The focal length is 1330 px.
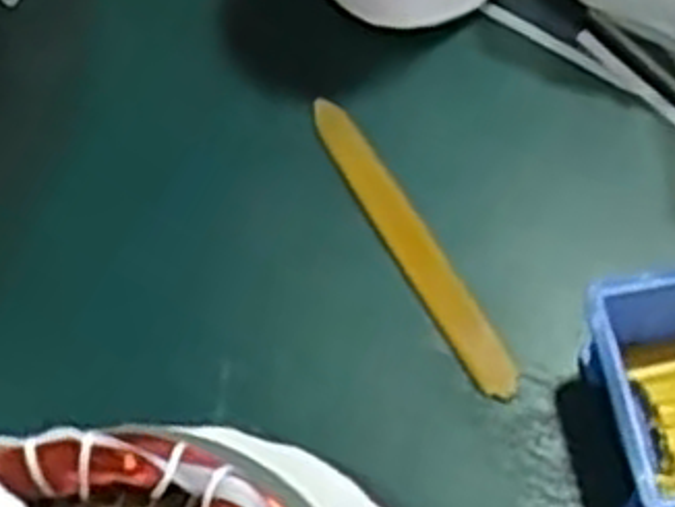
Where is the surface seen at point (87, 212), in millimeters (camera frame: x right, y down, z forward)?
(-113, -19, 612)

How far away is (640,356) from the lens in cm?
54.5

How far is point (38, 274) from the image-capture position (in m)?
0.603

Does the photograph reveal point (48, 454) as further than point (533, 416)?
No

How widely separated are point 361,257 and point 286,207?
0.146 ft

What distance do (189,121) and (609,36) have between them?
0.668 ft

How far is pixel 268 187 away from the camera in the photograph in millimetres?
614

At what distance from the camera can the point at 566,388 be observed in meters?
0.552

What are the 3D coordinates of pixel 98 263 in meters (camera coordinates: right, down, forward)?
(-0.106, 0.005, 0.600)

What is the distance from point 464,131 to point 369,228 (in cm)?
7.0

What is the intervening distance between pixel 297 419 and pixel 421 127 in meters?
0.156

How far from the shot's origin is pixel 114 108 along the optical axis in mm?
640

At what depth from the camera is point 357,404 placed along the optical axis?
0.552 metres

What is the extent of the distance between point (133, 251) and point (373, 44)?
0.153 meters

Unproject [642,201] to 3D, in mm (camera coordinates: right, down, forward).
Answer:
(137, -23, 591)

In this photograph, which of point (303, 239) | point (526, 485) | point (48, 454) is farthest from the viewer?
point (303, 239)

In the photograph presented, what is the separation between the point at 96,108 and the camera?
25.19 inches

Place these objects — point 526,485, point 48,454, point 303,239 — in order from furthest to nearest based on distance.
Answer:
1. point 303,239
2. point 526,485
3. point 48,454

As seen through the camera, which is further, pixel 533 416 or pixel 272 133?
pixel 272 133

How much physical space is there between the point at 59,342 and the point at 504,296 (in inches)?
7.74

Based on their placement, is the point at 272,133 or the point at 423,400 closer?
the point at 423,400

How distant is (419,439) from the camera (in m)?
0.541

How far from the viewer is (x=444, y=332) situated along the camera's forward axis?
1.867 feet
